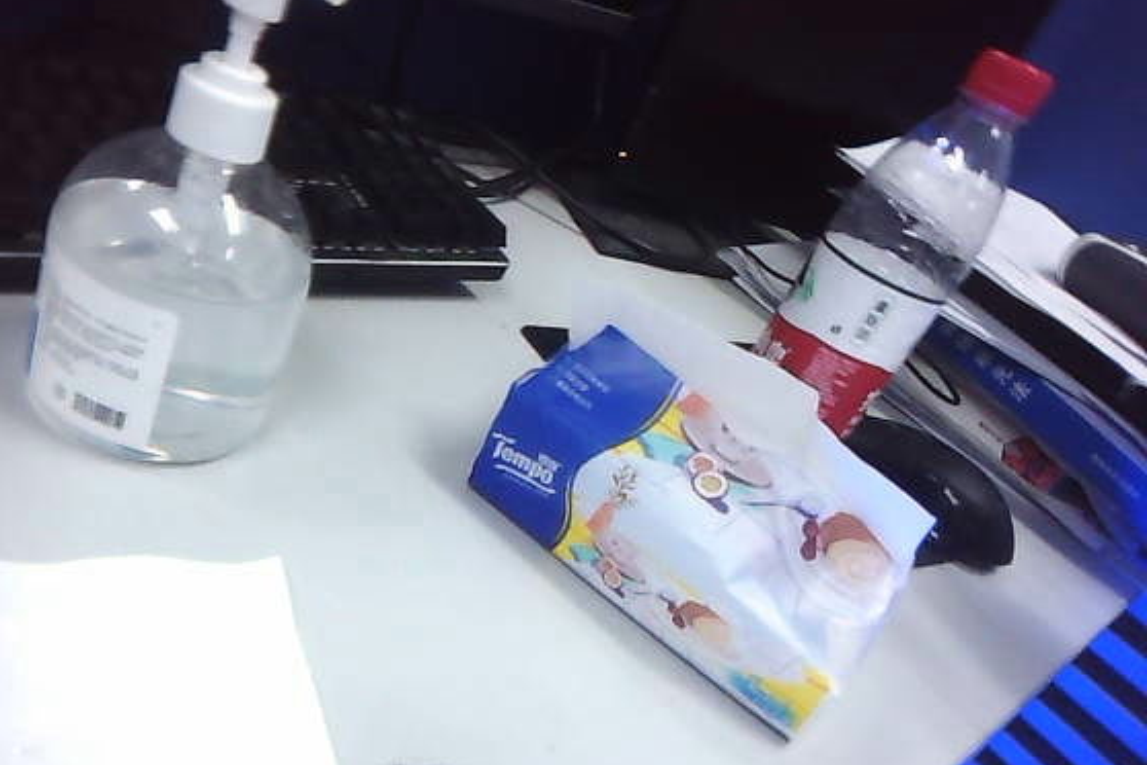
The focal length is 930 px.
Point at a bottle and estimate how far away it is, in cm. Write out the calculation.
Position in the image: (175, 266)
Endpoints: (145, 460), (210, 51)
Size in the image = √((210 − 145)² + (460 − 51)²) = 414 px
True size ≈ 13.5 cm
Distance = focal length × true size ÷ size in the image = 930 × 13.5 ÷ 414 = 30.3 cm
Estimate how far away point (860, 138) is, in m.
0.757
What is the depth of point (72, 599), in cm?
27.1
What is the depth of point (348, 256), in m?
0.457
